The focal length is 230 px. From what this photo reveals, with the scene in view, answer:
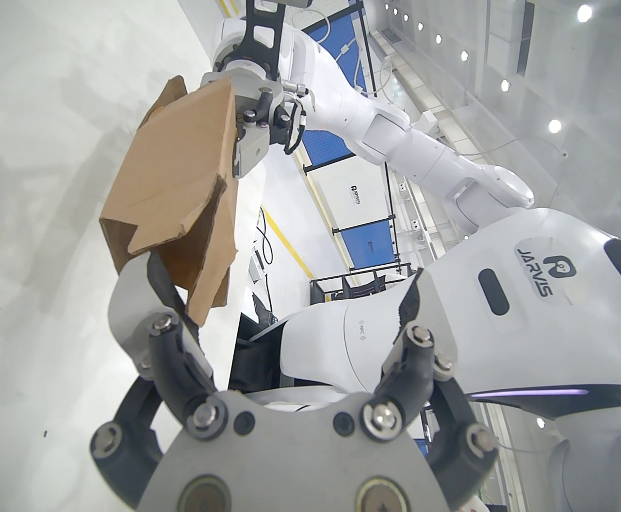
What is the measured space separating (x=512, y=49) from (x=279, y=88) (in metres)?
4.840

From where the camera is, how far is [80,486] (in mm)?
163

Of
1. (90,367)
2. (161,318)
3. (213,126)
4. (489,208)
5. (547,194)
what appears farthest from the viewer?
(547,194)

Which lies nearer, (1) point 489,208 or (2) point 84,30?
(2) point 84,30

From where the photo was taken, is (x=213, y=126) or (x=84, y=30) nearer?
(x=213, y=126)

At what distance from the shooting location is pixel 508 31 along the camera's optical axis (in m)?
2.744

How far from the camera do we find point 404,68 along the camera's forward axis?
4899 millimetres

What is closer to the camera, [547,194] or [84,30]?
[84,30]

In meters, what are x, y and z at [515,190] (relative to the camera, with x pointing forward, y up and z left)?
(0.380, 0.121, -0.379)

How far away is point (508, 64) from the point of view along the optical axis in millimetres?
2973

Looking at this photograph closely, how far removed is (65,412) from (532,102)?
4908 mm

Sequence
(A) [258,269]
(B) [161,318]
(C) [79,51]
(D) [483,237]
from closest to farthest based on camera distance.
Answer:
(B) [161,318] < (C) [79,51] < (D) [483,237] < (A) [258,269]

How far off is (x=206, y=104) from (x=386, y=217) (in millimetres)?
3935

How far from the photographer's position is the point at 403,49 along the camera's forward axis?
493.9 centimetres

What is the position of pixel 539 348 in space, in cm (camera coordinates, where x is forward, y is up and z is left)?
(25.2, -10.4, -28.5)

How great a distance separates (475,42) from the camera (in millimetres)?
3367

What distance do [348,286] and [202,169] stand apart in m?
2.532

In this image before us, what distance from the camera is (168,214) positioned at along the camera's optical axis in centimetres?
10.0

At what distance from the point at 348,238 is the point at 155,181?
4.121 m

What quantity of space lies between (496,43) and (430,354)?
5.219m

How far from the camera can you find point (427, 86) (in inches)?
186.67

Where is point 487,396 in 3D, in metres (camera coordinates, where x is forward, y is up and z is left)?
(0.319, -0.199, -0.278)

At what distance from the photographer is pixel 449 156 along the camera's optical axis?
0.405 meters
